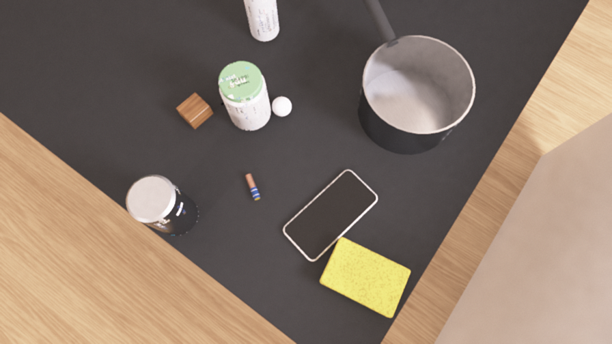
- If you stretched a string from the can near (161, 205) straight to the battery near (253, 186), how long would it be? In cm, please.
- 16.2 cm
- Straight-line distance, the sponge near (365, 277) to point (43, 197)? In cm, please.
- 118.7 cm
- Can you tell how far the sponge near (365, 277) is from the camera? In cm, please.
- 58.3 cm
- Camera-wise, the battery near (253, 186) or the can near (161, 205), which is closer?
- The can
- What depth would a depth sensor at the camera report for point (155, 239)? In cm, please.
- 125.3 cm
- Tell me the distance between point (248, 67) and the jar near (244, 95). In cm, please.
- 4.6 cm
